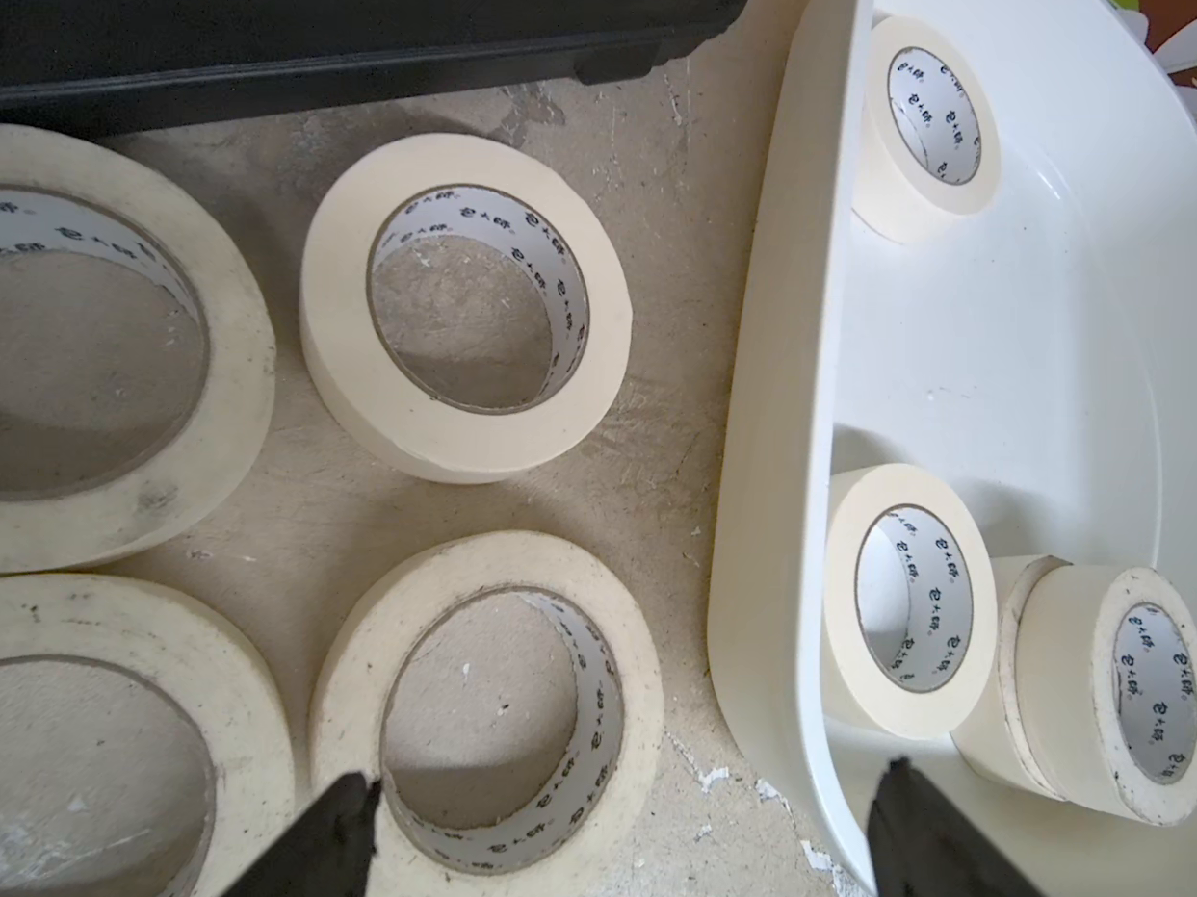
- width of the art tape roll at (443,182)?
- about 11.5 centimetres
- Which one is more in the foreground, the masking tape roll at (462,884) or the art tape roll at (443,182)?
- the masking tape roll
